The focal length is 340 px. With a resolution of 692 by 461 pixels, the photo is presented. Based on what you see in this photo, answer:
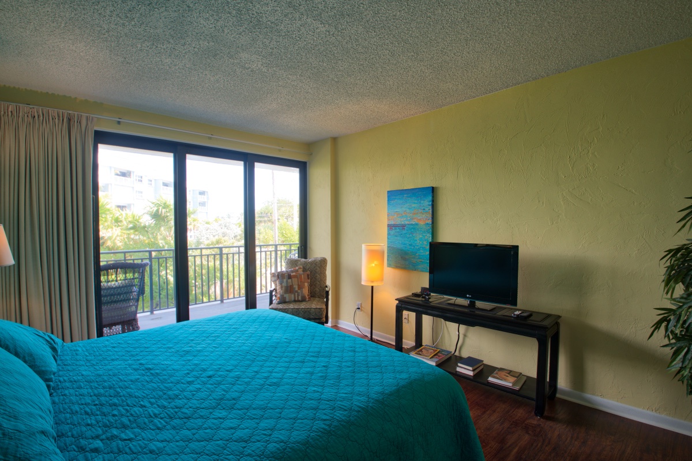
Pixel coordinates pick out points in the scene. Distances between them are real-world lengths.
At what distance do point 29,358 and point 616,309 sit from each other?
11.4 ft

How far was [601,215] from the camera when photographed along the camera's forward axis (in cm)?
246

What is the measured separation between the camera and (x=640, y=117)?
90.6 inches

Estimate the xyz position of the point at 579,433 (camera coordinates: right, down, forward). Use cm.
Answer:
(154, 134, 221)

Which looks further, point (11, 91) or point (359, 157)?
point (359, 157)

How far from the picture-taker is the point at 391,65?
2.44 meters

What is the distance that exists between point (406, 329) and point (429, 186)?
1.60 meters

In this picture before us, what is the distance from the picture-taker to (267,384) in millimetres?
1490

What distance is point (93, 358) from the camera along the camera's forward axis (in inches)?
70.9

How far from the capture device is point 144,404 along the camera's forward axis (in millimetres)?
1347

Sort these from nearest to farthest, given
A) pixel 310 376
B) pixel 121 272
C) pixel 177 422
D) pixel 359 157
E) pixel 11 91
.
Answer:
pixel 177 422, pixel 310 376, pixel 11 91, pixel 121 272, pixel 359 157

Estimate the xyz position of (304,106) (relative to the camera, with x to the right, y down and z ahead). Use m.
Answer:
(-0.41, -1.22, 3.29)

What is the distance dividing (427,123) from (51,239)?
367 centimetres

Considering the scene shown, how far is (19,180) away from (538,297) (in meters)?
4.44

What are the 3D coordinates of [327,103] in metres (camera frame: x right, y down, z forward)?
(-0.18, -1.22, 3.21)

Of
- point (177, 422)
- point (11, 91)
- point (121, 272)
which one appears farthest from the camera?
point (121, 272)

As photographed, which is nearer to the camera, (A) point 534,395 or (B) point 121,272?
(A) point 534,395

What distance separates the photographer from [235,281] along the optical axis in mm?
5418

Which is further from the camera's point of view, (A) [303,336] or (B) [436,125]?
(B) [436,125]

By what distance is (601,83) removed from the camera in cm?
244

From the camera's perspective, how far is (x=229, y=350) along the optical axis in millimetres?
1894

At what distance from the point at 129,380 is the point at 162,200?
2698 millimetres

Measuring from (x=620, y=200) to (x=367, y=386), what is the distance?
2258mm
